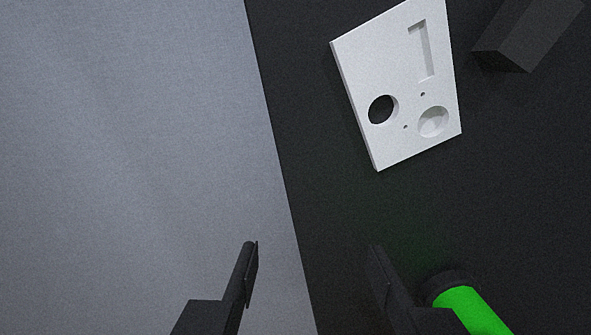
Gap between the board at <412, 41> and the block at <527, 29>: 2.4 cm
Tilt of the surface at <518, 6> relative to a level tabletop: 90°
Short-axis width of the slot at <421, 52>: 1.5 cm
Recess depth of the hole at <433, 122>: 0.9 cm
